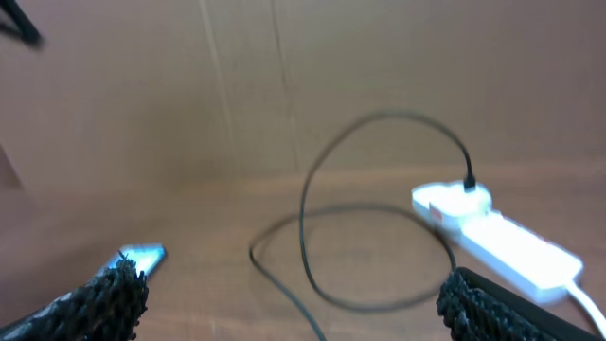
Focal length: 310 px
right of the claw: the phone @ 146,254?
1) No
2) Yes
1
How far is the phone @ 146,254 in front of your fingers, counting only the gripper's forward direction?
1) 28.6 centimeters
2) 16.6 centimeters
1
